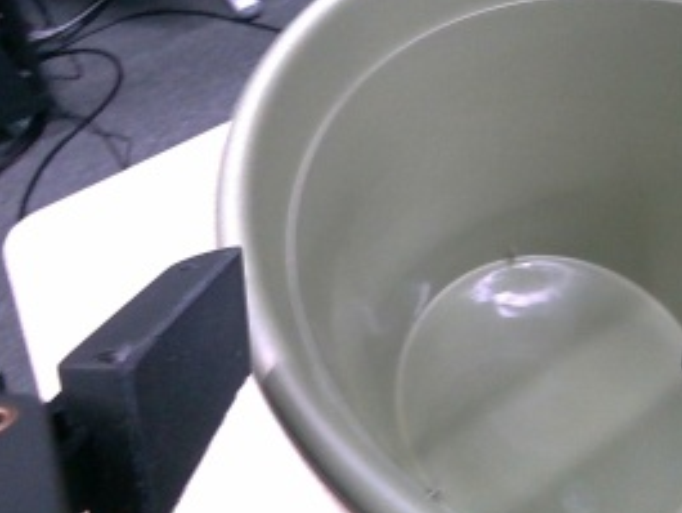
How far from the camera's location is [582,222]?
289 millimetres

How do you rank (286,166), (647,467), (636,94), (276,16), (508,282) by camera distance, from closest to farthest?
(286,166), (636,94), (647,467), (508,282), (276,16)

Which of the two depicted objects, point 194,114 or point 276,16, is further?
point 276,16

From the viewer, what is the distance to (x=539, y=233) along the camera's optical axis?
30.3 centimetres

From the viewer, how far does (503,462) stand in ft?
0.908

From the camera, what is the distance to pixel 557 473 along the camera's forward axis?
269 mm

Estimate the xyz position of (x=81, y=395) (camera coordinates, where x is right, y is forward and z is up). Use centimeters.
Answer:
(-2.8, 6.6, -1.5)

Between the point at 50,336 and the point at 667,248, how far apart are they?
362 millimetres

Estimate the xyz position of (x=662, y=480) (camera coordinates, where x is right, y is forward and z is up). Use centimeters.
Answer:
(15.8, 25.7, -11.0)

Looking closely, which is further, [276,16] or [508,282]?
[276,16]

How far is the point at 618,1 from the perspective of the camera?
7.80 inches

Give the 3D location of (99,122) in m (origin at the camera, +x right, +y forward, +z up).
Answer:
(-0.618, 1.535, 0.349)

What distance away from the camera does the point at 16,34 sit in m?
1.528

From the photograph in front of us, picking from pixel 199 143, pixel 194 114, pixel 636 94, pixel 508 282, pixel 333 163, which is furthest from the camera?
pixel 194 114

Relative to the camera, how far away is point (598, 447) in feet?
0.889

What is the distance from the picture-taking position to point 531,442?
0.914ft

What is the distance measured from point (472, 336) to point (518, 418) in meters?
0.052

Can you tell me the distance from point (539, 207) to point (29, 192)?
144.2cm

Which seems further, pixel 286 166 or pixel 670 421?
pixel 670 421

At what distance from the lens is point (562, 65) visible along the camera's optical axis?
8.72 inches

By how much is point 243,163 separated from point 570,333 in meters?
0.235

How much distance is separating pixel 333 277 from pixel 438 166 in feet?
0.258

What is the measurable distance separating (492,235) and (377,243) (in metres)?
0.089
